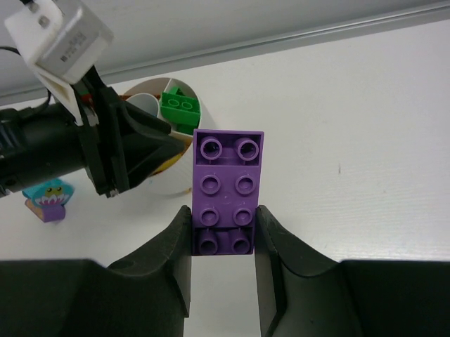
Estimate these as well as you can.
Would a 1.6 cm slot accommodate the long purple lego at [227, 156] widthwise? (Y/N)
N
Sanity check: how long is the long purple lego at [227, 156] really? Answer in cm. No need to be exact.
6
